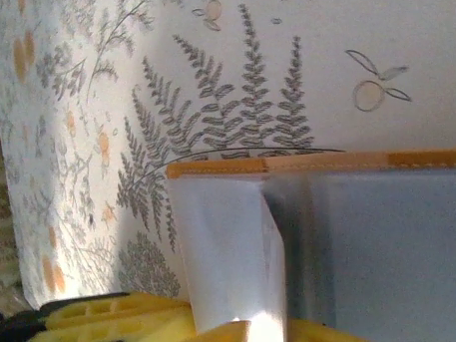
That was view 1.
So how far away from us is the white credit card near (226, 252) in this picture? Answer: 13.7 centimetres
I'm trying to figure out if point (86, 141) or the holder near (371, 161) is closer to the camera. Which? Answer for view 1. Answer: The holder near (371, 161)
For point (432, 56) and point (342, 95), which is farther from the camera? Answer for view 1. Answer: Point (342, 95)
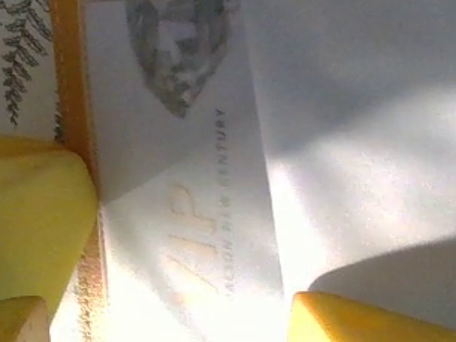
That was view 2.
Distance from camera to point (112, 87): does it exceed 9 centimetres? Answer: Yes
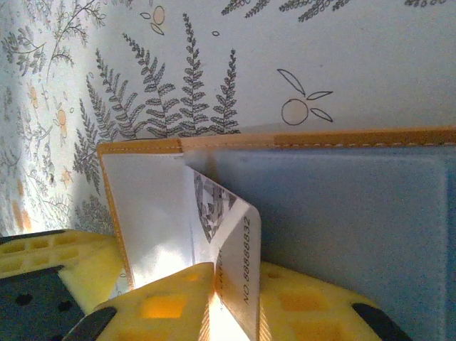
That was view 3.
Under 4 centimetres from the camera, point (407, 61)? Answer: No
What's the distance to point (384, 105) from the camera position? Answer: 6.7 centimetres
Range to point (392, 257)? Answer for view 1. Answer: 8.8 centimetres
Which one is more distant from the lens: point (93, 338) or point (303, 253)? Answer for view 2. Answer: Point (93, 338)
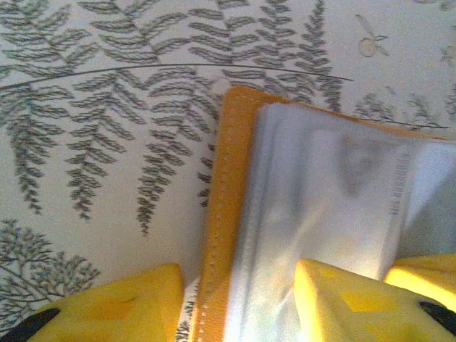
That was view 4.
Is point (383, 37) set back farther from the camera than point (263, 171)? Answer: Yes
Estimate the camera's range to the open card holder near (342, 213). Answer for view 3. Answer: 7.2 centimetres
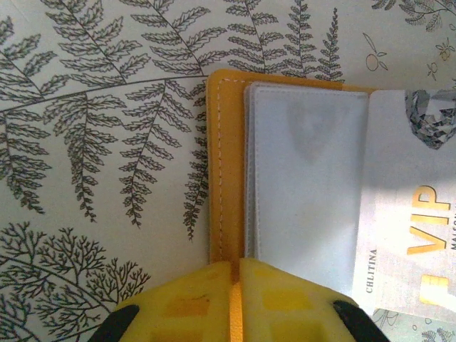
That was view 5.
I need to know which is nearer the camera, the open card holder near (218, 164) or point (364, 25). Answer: The open card holder near (218, 164)
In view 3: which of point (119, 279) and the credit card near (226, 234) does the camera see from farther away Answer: Point (119, 279)
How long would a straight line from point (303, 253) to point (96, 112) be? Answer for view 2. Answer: 5.5 centimetres
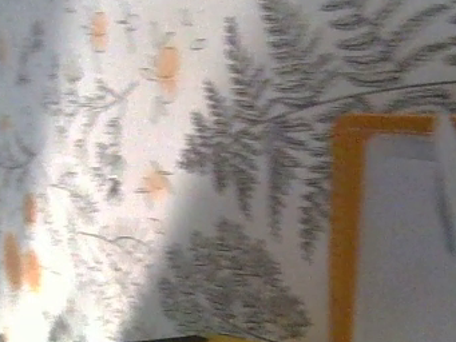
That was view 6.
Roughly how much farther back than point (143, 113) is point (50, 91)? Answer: 7.1 centimetres
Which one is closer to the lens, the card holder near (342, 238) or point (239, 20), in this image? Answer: The card holder near (342, 238)
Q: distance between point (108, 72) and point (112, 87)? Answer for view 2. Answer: 0.3 centimetres
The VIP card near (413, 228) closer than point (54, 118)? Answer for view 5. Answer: No
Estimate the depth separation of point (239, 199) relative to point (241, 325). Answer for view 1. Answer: 4.3 centimetres
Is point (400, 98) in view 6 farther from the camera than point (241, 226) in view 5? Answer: Yes
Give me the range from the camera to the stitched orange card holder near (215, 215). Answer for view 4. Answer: 9.5 centimetres
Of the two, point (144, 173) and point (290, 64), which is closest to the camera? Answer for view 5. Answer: Point (144, 173)
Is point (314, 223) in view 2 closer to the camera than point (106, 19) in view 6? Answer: Yes
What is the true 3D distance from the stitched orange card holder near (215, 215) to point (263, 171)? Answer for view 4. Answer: 2.2 centimetres
